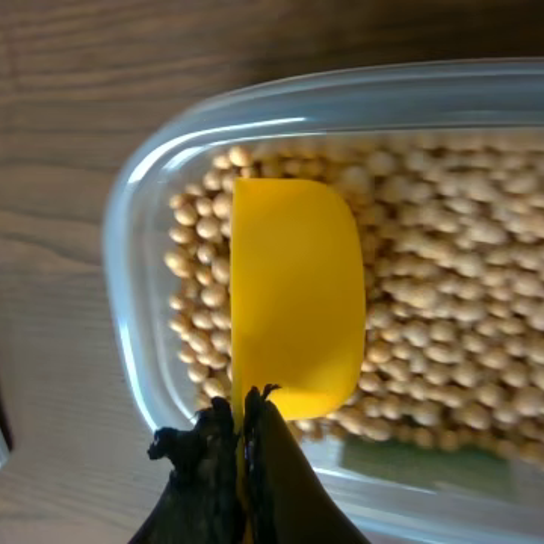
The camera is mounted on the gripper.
- need width of the scoop located at 295,242
(Unit: centimetres) Leave out the unit.
= 3.3
- What is the real-world size of the scoop located at 295,242 at its longest in centimetres? Leave out the unit.
= 5.9
- Tell me the distance from the camera to the scoop located at 295,242. (Unit: centimetres) Leave out the unit.
= 11.9
